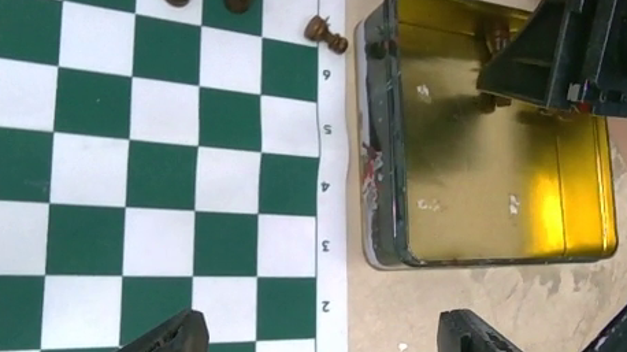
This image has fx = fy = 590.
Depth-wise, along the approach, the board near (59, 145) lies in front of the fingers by 154 millimeters.
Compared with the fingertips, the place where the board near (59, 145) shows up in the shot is higher.
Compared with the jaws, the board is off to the left.
